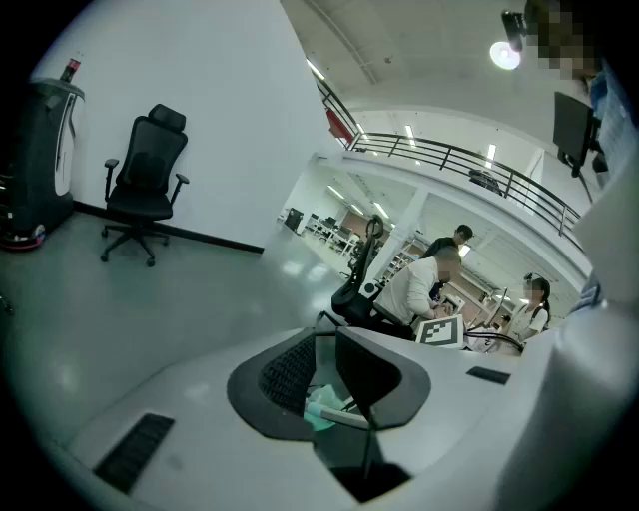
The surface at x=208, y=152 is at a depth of 1.12 meters.
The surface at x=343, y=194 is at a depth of 5.63 meters.
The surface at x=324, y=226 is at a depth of 5.77 meters.
